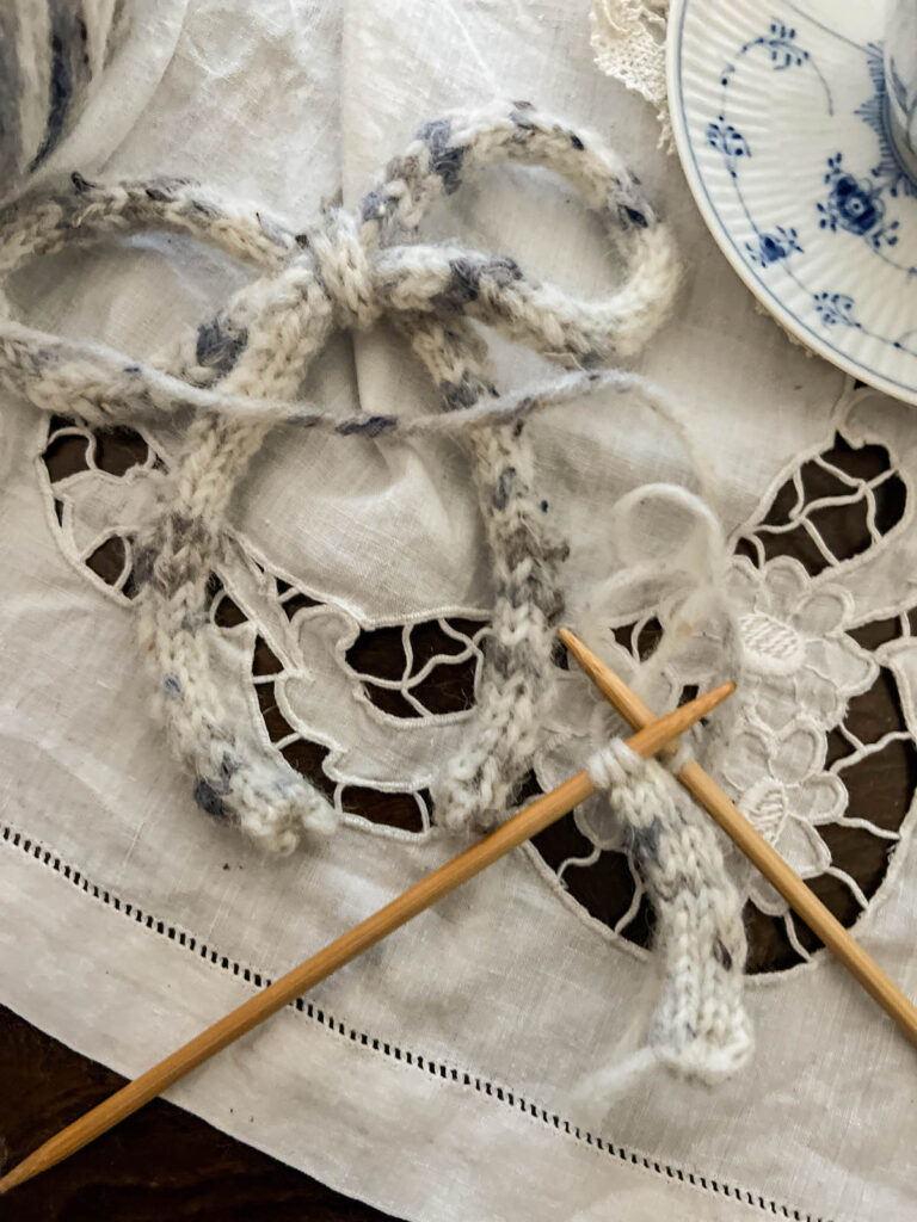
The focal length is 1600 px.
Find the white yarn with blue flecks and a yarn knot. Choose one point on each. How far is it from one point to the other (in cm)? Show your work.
White yarn with blue flecks: at (682, 913), depth ~ 36.0 cm
Yarn knot: at (345, 270), depth ~ 36.7 cm
Difference across the image ~ 16.5 cm
Depth difference = 36.7 - 36.0 = 0.7 cm
Distance = sqrt(difference across the image**2 + depth difference**2) = sqrt(16.5**2 + 0.7**2) = 16.5 cm
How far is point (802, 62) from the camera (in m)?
0.375
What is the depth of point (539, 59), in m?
0.390
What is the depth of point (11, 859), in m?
0.373
